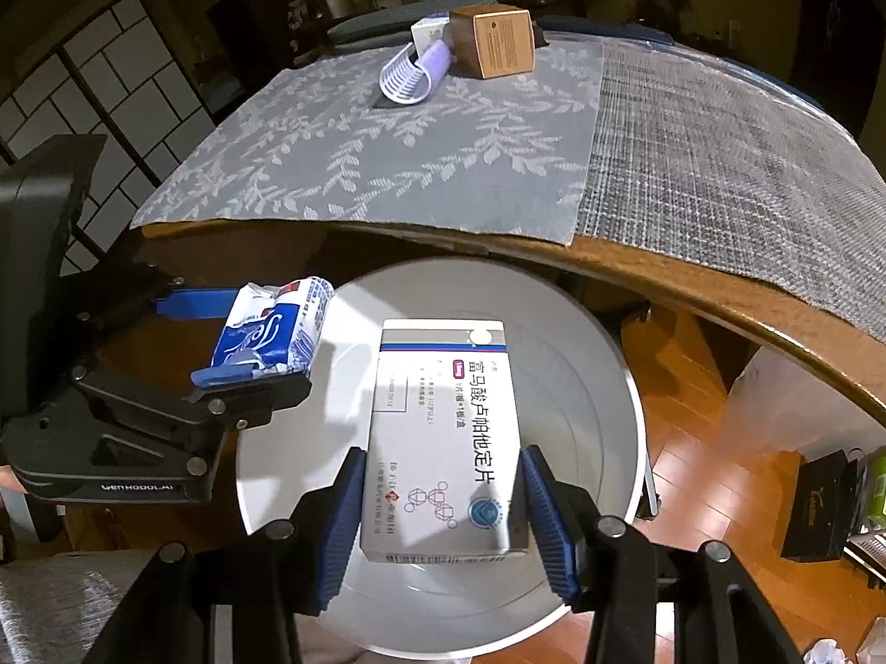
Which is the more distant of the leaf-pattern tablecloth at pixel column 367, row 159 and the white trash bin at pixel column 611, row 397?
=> The white trash bin.
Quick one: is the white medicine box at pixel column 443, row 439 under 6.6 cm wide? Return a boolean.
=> True
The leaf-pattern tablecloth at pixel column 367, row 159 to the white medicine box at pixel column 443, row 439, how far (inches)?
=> Approximately 7 in.
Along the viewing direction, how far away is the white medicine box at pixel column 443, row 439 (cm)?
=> Approximately 12 cm.
